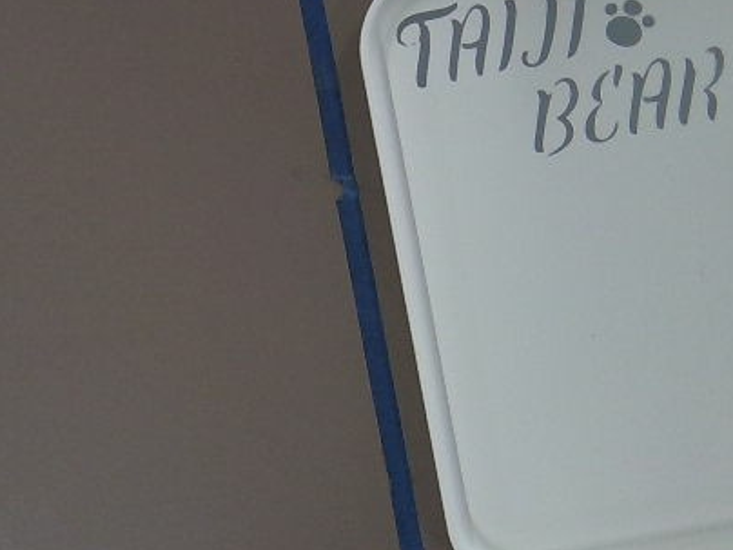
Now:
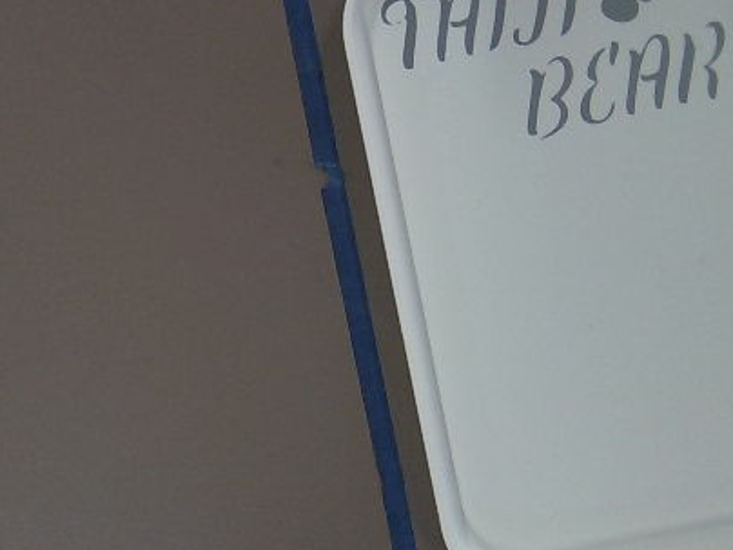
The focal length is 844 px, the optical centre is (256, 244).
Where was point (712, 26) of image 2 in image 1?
[711, 51]
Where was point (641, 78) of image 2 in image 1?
[643, 100]
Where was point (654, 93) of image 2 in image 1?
[655, 114]
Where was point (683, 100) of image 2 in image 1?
[683, 121]
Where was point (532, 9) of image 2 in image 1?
[540, 33]
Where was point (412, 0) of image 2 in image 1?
[426, 23]
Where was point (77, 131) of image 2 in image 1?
[105, 142]
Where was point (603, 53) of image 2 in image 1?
[607, 75]
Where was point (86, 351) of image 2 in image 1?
[110, 352]
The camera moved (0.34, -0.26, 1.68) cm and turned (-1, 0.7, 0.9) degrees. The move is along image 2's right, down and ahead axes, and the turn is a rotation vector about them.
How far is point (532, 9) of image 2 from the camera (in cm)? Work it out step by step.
In image 1: (540, 33)
Lens distortion: small
With the camera's turn undone = (540, 33) rotated by (1, -0.7, -0.9) degrees = (526, 14)
Parallax in x = 526 - 532 = -6 px, too small to triangulate
Depth ~ 33.2 cm
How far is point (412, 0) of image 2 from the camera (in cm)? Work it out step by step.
In image 1: (426, 23)
Lens distortion: small
With the camera's turn undone = (426, 23) rotated by (1, -0.7, -0.9) degrees = (412, 5)
Parallax in y = 5 - 0 = 5 px, too small to triangulate
Depth ~ 33.3 cm
